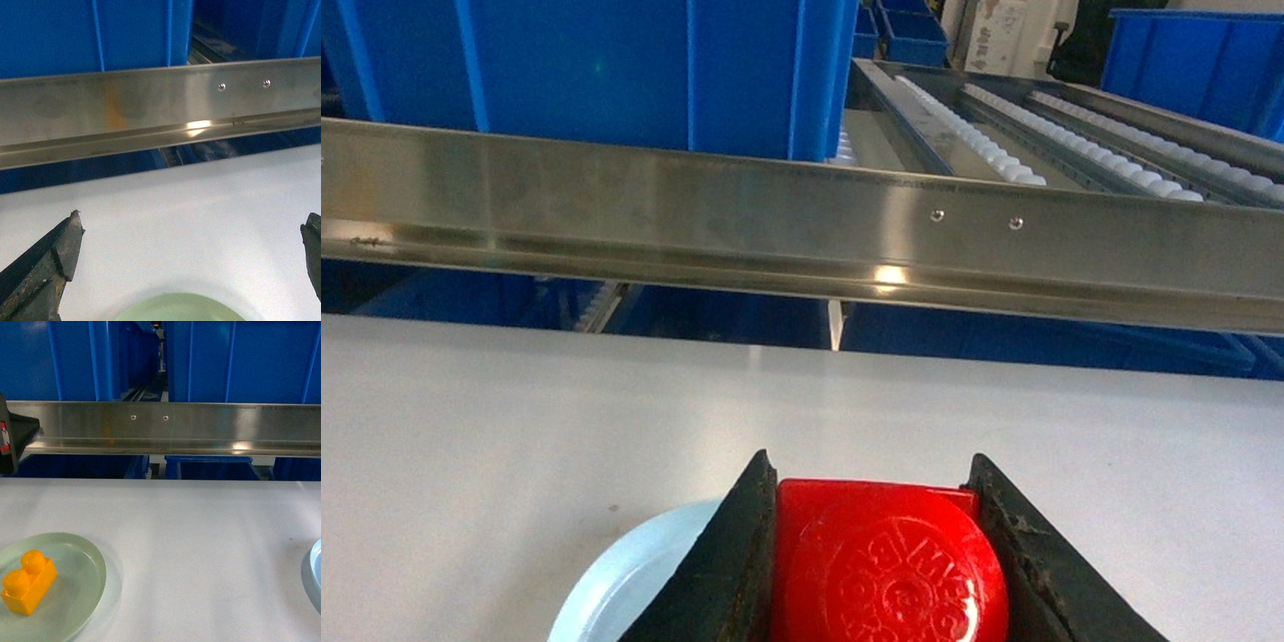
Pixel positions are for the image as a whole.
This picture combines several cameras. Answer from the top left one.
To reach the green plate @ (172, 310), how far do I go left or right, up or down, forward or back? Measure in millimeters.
Left by 3 mm, then down by 197 mm, then forward by 86 mm

